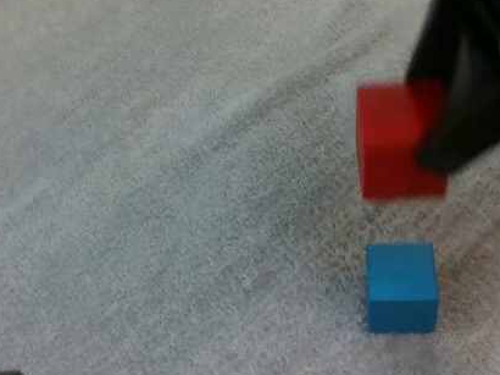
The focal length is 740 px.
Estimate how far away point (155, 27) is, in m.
0.611
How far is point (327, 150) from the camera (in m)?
0.506
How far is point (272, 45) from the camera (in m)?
0.576
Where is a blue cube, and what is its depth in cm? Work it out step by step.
Location: (401, 287)
Opposite edges: (402, 244), (402, 332)
Span in the image = 332 - 244 = 88 px
True span ≈ 4.9 cm
Distance = focal length × true span / span in the image = 740 × 4.9 / 88 = 41.2 cm
